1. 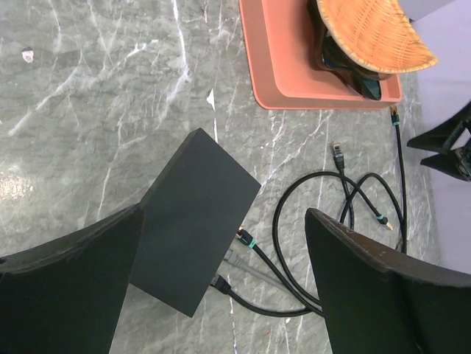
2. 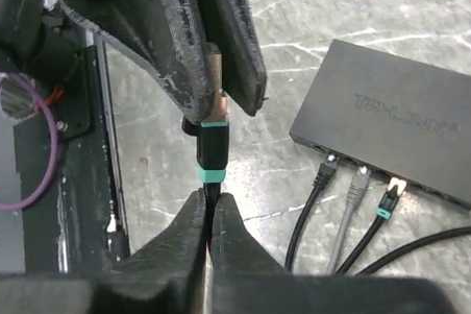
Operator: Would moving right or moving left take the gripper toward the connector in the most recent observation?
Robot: right
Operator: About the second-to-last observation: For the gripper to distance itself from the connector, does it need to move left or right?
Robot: left
